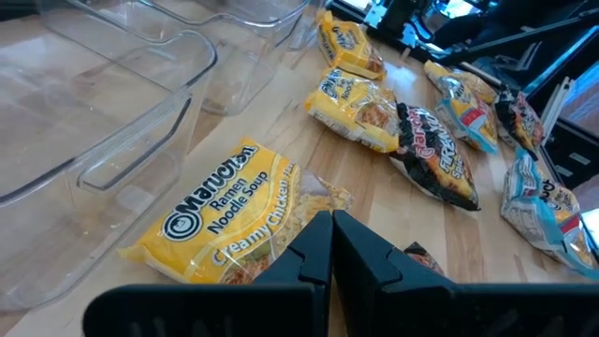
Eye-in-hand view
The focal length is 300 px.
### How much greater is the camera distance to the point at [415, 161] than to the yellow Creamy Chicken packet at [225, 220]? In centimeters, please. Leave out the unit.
13.5

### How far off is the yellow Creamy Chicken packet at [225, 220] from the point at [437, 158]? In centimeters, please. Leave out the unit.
25.0

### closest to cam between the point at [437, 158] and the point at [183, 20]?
point at [437, 158]

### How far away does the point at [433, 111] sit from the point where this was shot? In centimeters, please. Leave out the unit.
52.1

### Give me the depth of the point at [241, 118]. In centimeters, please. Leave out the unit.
32.6

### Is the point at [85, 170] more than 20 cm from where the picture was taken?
no

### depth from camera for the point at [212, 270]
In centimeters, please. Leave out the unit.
17.5

